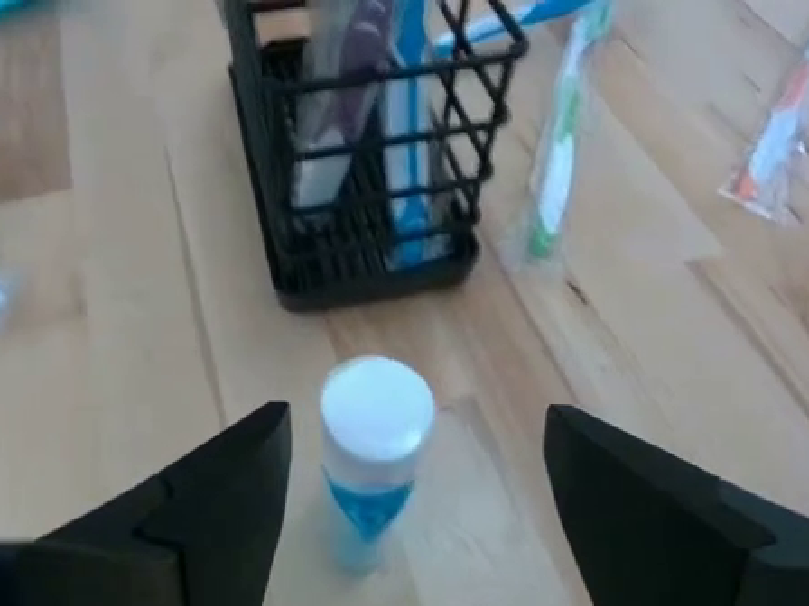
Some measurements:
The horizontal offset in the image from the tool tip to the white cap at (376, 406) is 0.8 cm to the left.
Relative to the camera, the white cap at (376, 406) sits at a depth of 11.2 cm.
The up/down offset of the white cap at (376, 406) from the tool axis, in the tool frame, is 0.2 cm up.
